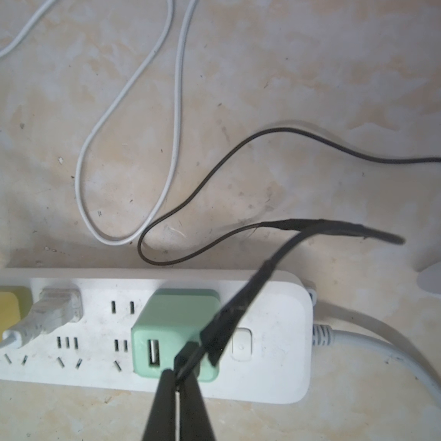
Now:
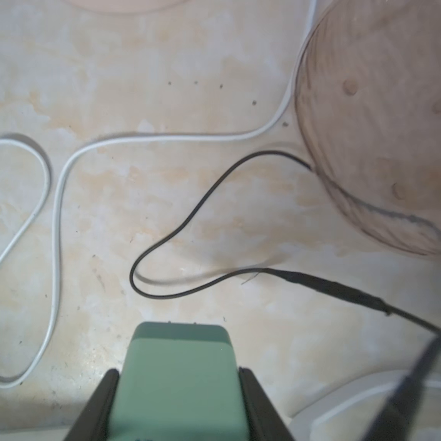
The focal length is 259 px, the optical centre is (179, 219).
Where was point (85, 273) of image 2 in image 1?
[208, 124]
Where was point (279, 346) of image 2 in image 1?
[420, 202]
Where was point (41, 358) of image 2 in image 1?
[154, 216]
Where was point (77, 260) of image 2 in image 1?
[200, 110]
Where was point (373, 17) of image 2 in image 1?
out of view
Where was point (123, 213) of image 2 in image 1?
[259, 54]
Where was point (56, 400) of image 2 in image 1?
[168, 257]
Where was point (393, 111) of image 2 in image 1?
out of view
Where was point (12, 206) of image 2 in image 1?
[125, 46]
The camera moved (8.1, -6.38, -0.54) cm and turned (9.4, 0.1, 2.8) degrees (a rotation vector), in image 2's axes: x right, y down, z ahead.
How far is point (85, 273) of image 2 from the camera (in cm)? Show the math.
Match in image 1: (208, 124)
Lens distortion: small, but non-square pixels can throw off triangulation
Depth ≈ 17.8 cm
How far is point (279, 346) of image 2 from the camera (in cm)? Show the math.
Match in image 1: (420, 202)
Lens distortion: small, but non-square pixels can throw off triangulation
Depth ≈ 15.9 cm
